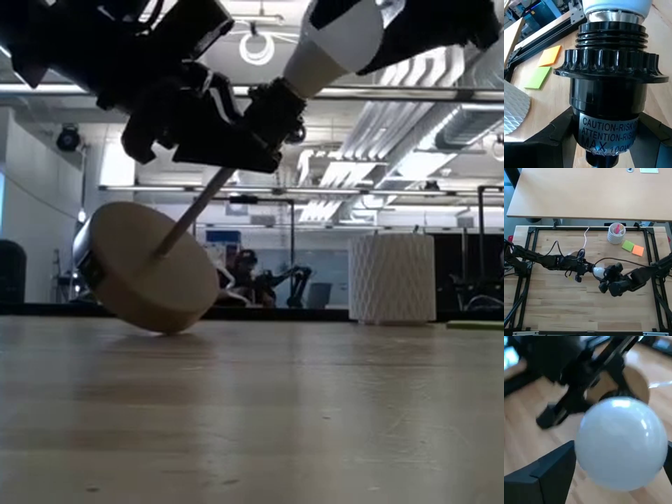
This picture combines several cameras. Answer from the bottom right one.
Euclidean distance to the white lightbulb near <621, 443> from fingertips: 0.025 m
